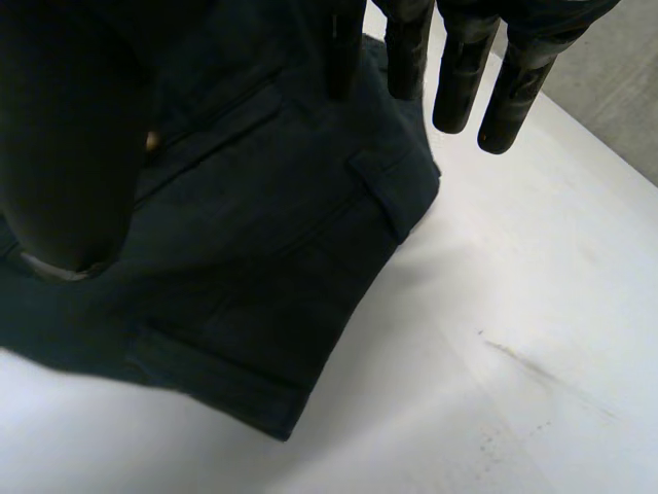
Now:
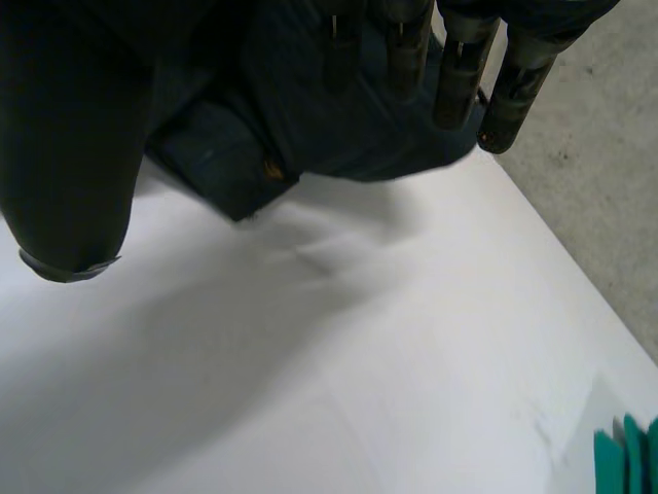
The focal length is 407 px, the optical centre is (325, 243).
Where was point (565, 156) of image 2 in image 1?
out of view
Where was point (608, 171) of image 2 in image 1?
out of view
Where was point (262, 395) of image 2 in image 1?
out of view
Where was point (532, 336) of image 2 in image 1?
out of view
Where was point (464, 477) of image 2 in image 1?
out of view
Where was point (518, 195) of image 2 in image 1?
out of view
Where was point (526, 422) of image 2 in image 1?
out of view
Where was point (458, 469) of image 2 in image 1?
out of view
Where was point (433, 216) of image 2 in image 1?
[625, 278]
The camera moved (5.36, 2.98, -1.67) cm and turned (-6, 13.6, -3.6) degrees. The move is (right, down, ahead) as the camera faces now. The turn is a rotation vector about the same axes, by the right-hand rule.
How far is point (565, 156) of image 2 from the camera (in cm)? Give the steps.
In image 1: out of view, so can't triangulate
Estimated depth ≈ 58.9 cm
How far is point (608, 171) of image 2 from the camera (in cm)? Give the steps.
In image 1: out of view, so can't triangulate
Estimated depth ≈ 55.8 cm
